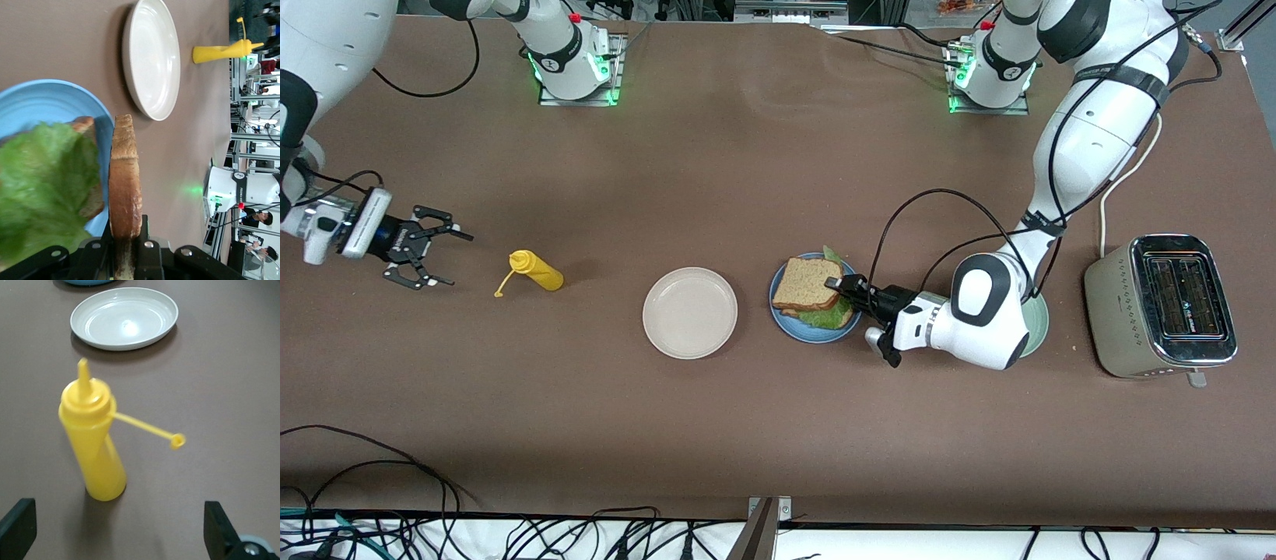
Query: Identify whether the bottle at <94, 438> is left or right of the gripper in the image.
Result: left
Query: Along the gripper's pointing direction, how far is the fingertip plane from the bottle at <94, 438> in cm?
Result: 7.2 cm
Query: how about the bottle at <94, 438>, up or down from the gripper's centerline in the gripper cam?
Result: up
